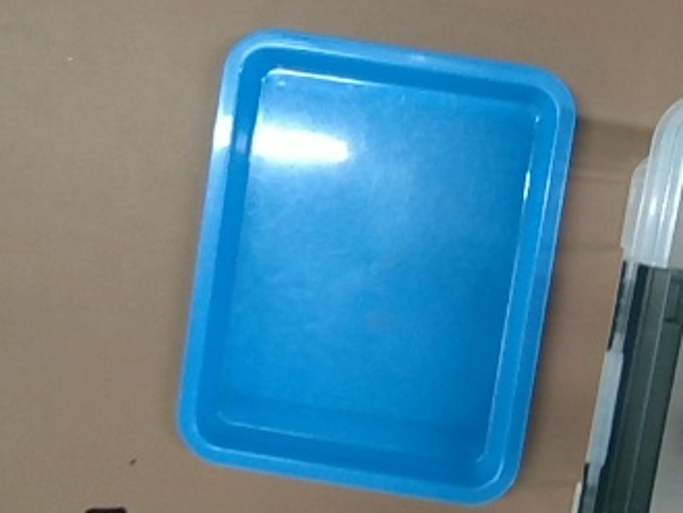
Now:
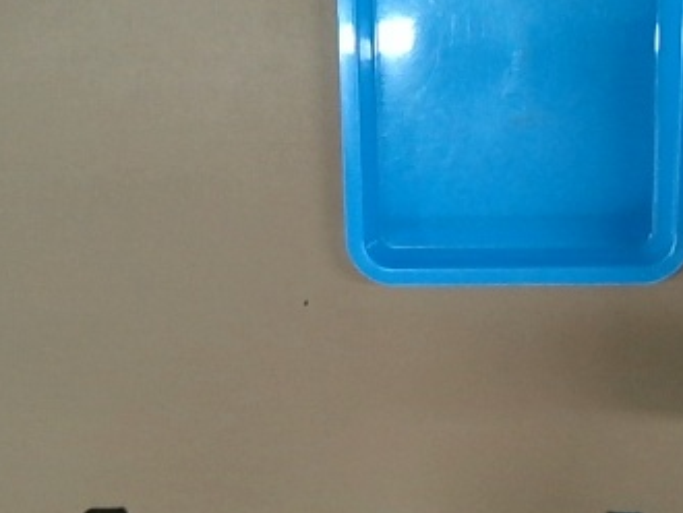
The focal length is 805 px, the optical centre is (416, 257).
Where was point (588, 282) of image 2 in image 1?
[411, 493]
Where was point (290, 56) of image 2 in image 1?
[158, 219]
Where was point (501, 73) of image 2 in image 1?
[360, 272]
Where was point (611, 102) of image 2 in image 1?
[462, 318]
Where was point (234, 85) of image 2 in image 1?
[98, 236]
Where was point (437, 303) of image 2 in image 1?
[262, 485]
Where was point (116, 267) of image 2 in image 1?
out of view
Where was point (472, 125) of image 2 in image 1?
[324, 316]
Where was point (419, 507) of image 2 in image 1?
out of view
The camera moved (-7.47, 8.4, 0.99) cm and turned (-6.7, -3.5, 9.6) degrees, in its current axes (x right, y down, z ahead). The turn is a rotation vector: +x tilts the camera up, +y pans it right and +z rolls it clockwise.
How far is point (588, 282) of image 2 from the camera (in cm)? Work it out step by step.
Match in image 1: (411, 493)
Lens distortion: small
With the camera's turn undone = (411, 493) rotated by (6.7, 3.5, -9.6) degrees = (490, 388)
Disparity in y = 388 - 282 = 106 px
Pixels from centre = 388 - 257 = 131 px
Depth = (focal length * move down - pixels from centre * move ahead) / disparity = (805 * 8.4 - 131 * 0.99) / 106 = (6762 - 129.69) / 106 = 6632.31 / 106 = 62.6 cm
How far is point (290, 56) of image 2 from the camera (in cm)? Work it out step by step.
Match in image 1: (158, 219)
Lens distortion: small
With the camera's turn undone = (158, 219) rotated by (6.7, 3.5, -9.6) degrees = (198, 165)
Disparity in y = 165 - 56 = 109 px
Pixels from centre = 165 - 257 = -92 px
Depth = (focal length * move down - pixels from centre * move ahead) / disparity = (805 * 8.4 - (-92) * 0.99) / 109 = (6762 - (-91.08)) / 109 = 6853.08 / 109 = 62.9 cm
